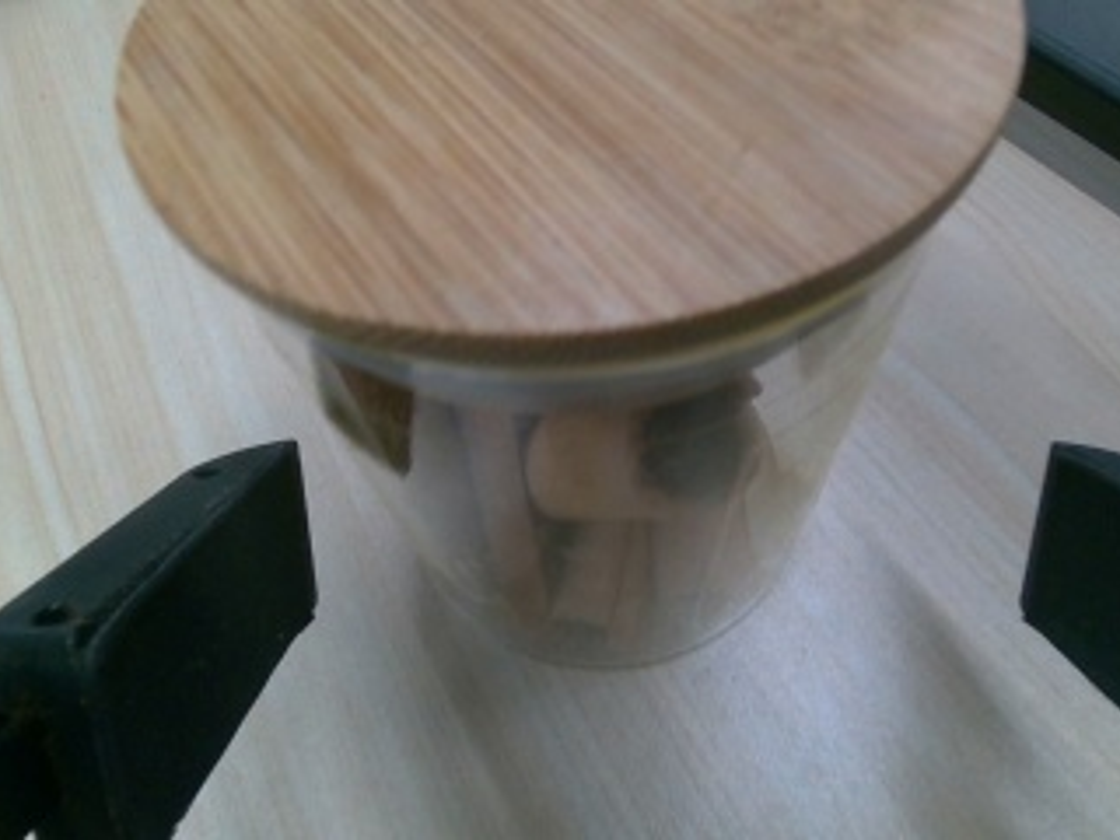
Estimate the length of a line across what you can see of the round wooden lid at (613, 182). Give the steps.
Physical span ≈ 5.1 cm
Edge pixels: (145, 182), (964, 182)
Span in pixels = 964 - 145 = 819 px
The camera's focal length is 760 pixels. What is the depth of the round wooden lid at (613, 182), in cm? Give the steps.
Distance from the camera = focal length * physical span / span in pixels = 760 * 5.1 / 819 = 4.7 cm
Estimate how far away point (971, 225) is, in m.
0.156
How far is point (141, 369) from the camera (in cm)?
14.7
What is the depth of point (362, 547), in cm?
12.6
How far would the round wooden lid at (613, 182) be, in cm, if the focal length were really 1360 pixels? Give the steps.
Distance from the camera = focal length * physical span / span in pixels = 1360 * 5.1 / 819 = 8.5 cm
